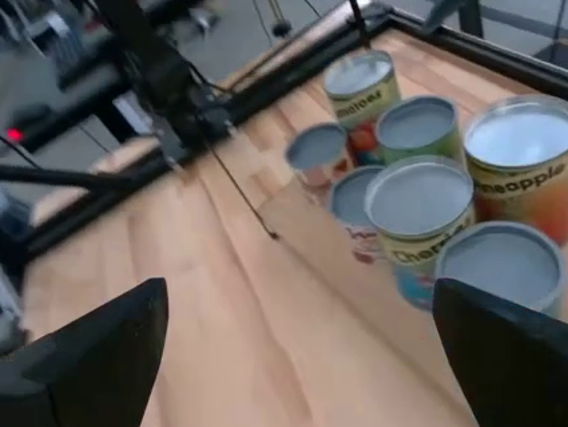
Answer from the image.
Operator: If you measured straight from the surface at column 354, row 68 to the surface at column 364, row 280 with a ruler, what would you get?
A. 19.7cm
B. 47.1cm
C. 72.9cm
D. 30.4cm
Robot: A
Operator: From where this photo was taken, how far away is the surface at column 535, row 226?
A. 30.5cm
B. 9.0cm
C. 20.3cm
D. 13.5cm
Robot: A
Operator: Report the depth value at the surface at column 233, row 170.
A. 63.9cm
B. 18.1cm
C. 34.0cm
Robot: A
